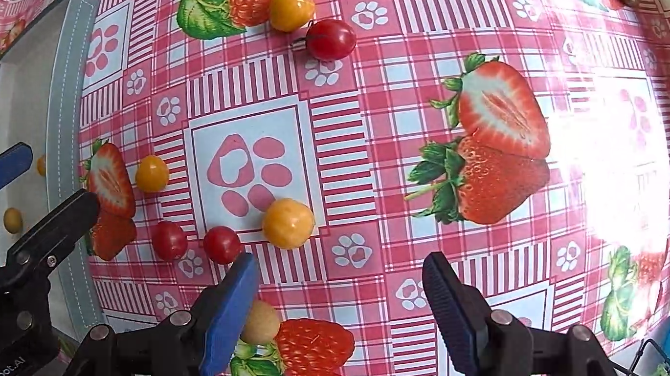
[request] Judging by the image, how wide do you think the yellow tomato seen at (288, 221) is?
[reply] 23 mm
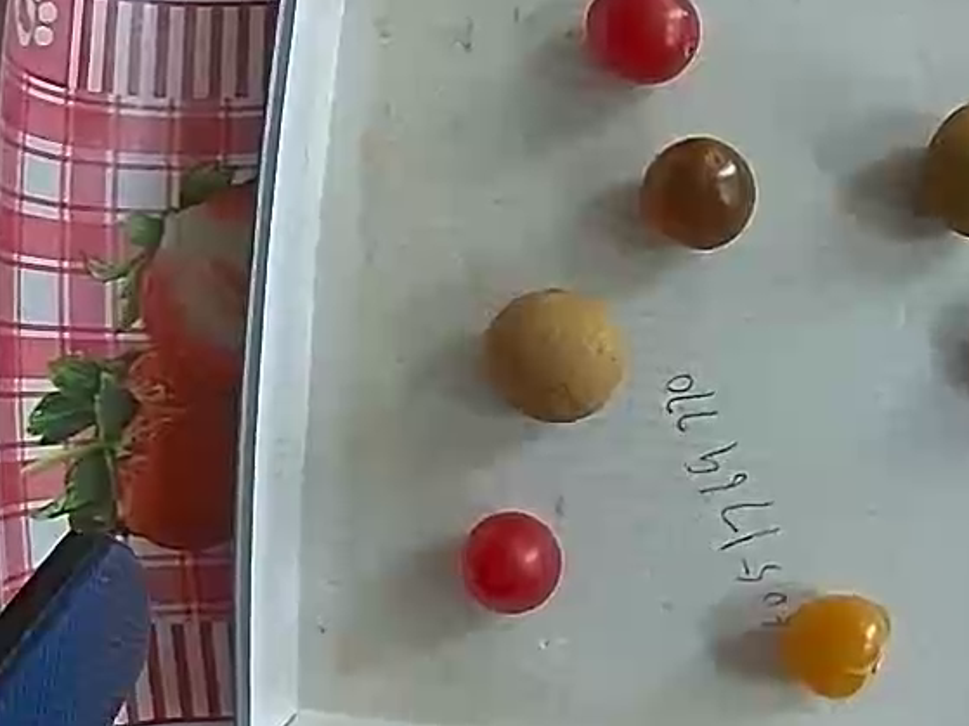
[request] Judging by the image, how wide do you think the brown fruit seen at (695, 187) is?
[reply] 23 mm
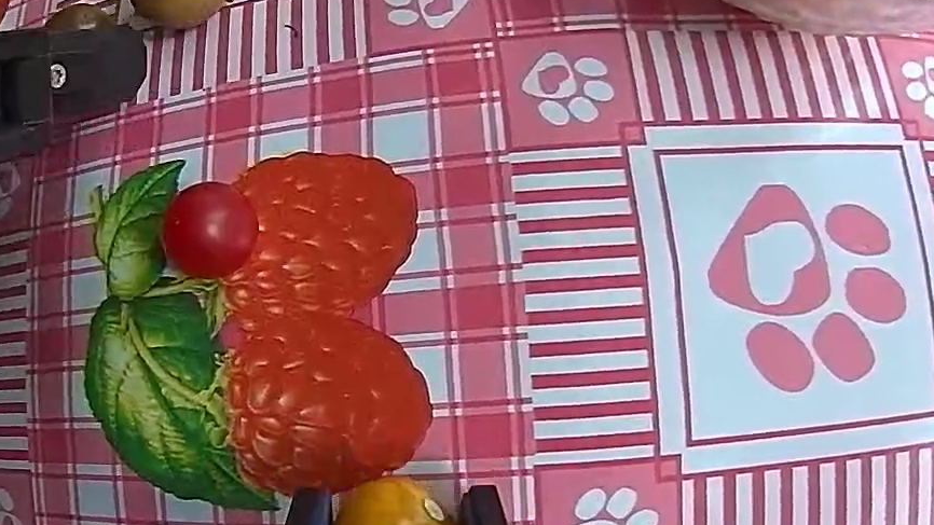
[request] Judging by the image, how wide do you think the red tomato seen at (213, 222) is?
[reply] 20 mm
